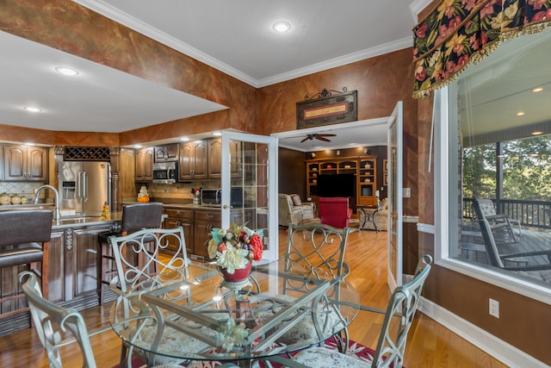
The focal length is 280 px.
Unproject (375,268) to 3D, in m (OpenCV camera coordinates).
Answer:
(1.53, 1.28, 4.25)

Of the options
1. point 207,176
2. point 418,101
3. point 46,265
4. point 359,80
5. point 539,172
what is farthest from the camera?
point 207,176

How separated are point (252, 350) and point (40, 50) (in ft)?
9.55

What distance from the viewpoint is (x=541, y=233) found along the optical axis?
6.64 ft

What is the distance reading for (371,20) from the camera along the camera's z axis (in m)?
2.86

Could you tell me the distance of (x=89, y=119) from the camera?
4.99 m

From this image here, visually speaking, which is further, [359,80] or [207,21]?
[359,80]

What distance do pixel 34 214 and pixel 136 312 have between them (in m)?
1.56

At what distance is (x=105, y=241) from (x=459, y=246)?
11.5 ft

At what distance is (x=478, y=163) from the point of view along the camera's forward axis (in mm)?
2502

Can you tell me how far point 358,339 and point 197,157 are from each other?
416cm

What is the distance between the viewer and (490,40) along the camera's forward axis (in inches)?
68.1

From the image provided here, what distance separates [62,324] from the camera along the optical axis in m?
0.71

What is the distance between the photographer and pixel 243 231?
1.61m

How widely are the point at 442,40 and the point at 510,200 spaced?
54.2 inches

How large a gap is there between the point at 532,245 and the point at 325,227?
153cm

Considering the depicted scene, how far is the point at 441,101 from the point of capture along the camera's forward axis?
8.68ft

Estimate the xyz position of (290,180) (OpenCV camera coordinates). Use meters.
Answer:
(0.55, -0.13, 10.22)

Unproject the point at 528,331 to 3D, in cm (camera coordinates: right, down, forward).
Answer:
(171, 100, 189)

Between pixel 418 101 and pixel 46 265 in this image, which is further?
pixel 418 101

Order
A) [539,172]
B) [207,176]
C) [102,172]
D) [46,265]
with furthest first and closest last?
[102,172], [207,176], [46,265], [539,172]

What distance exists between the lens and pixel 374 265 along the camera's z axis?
14.5 ft

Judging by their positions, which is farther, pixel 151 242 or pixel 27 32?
pixel 151 242
